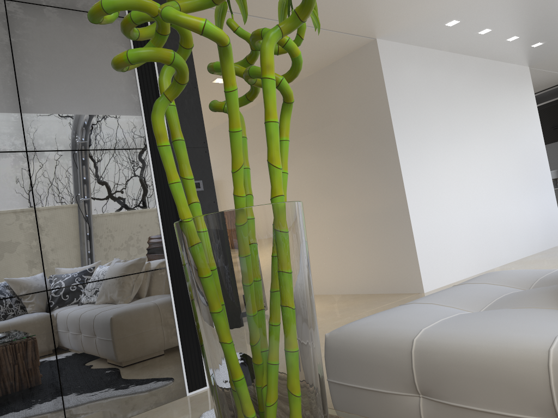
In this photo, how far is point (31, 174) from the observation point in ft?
8.77

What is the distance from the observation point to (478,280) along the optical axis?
251 centimetres

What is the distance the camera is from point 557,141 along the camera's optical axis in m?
9.75

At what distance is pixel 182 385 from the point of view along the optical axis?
302 cm

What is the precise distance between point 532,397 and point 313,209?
206 inches

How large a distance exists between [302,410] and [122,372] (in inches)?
95.9

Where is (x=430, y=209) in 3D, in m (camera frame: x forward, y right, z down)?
(5.61, 1.76, 0.00)

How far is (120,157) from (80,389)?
53.7 inches

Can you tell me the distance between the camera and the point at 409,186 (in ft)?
17.8

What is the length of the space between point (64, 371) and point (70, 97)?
1.56m

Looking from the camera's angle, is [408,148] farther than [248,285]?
Yes

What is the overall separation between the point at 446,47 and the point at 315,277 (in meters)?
3.46

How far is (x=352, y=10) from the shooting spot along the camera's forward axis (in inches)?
183

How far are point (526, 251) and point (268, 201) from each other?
3.77 meters

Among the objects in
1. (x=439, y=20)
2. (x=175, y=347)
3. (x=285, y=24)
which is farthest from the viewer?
(x=439, y=20)

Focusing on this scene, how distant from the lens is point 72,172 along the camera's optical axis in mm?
2807

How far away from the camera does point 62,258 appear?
2.70 meters

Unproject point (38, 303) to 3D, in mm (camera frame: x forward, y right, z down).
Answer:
(2596, -1293, 511)

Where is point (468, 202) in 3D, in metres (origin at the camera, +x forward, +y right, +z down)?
(6.13, 2.40, -0.09)

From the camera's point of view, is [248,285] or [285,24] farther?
[285,24]

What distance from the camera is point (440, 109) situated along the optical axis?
6.05 meters

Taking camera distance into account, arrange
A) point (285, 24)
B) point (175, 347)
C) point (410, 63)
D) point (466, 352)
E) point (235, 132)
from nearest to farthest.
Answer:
point (235, 132) < point (285, 24) < point (466, 352) < point (175, 347) < point (410, 63)

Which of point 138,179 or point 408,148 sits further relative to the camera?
point 408,148
